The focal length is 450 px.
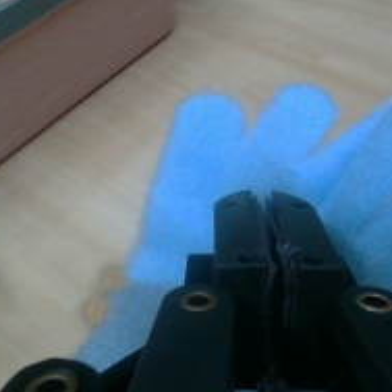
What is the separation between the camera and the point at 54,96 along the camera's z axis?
299mm

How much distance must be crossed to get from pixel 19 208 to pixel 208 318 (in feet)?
0.764

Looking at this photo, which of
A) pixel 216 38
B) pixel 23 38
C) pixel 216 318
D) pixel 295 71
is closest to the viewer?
pixel 216 318

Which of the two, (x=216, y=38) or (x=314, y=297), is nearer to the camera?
(x=314, y=297)

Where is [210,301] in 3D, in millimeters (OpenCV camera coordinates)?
(2, 17, 71)

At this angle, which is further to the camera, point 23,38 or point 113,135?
point 113,135

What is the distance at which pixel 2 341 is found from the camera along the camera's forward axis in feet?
0.741

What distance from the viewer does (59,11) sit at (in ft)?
0.867

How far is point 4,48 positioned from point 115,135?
3.19 inches

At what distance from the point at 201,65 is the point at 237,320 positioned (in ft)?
0.917

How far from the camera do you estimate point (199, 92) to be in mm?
315

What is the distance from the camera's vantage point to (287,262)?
81 millimetres

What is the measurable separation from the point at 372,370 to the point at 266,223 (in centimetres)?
4.4

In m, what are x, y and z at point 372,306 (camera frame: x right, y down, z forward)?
(0.028, 0.017, 0.070)

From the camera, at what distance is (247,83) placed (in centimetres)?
31.4

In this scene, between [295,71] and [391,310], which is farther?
[295,71]

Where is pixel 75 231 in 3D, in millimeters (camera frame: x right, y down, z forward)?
(-68, 20, 259)

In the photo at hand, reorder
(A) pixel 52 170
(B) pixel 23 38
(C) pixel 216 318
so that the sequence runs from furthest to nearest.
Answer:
(A) pixel 52 170, (B) pixel 23 38, (C) pixel 216 318

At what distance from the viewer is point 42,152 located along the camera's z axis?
0.299 meters

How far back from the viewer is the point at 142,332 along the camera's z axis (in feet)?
0.710

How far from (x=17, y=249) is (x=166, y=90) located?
146 mm

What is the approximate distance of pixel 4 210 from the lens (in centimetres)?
27.4

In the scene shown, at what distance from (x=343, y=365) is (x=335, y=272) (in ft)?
0.049
